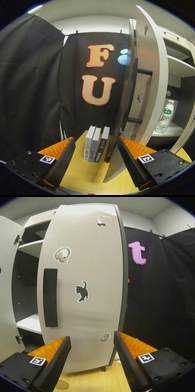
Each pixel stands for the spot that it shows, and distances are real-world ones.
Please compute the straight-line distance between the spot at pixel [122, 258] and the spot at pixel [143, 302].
27.8 inches

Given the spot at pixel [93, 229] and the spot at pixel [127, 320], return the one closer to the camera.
the spot at pixel [93, 229]

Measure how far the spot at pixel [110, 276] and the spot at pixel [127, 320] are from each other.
28.6 inches

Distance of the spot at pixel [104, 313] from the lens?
12.6 inches

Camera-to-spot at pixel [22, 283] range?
16.2 inches

